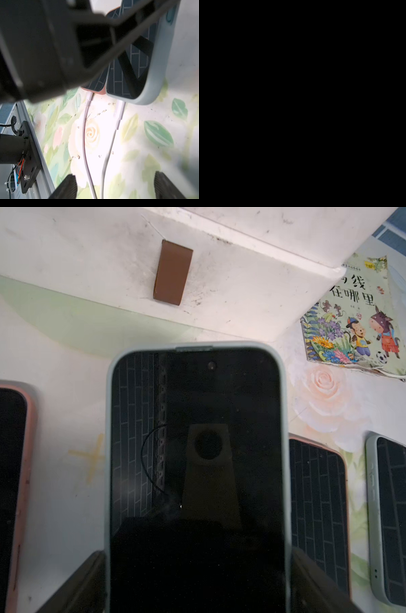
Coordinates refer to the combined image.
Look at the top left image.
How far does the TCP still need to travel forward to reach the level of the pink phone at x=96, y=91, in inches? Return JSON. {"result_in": 4.9}
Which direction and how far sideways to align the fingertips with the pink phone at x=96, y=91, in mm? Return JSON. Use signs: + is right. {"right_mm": -25}
